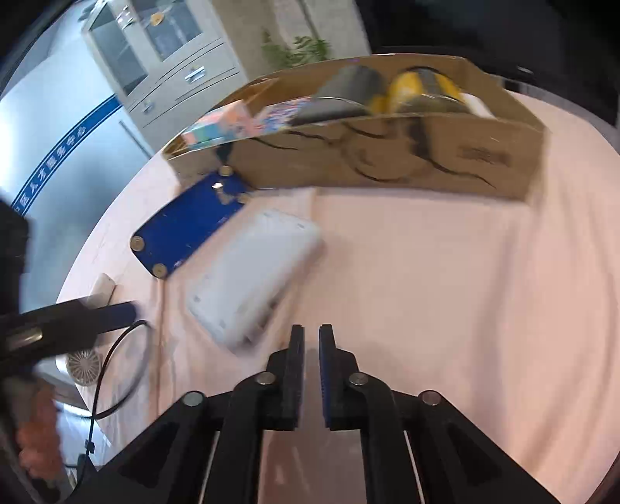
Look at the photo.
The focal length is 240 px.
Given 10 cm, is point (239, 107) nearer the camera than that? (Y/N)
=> N.
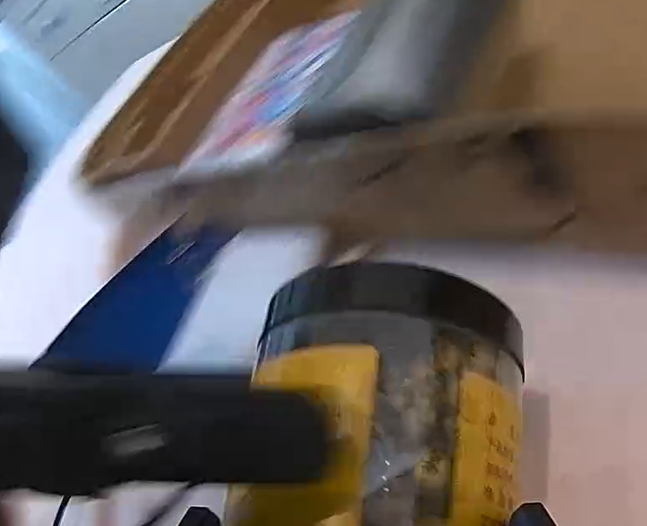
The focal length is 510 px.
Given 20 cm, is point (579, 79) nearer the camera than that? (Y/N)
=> N.
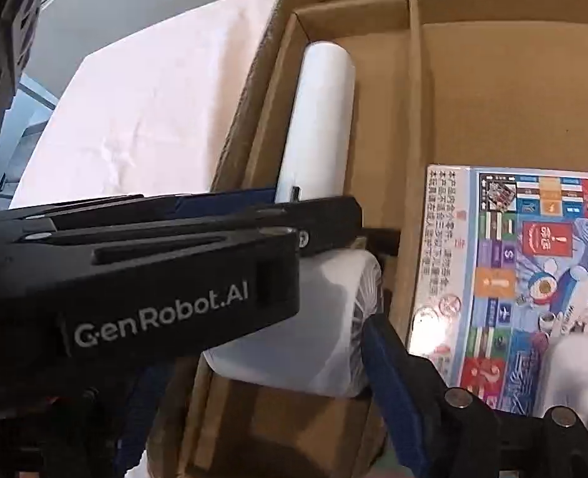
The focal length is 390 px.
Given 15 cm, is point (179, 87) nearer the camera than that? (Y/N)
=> N.
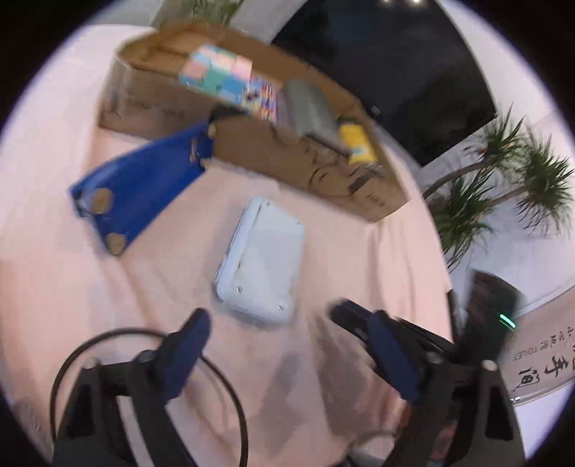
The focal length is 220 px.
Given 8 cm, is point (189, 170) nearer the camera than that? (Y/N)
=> N.
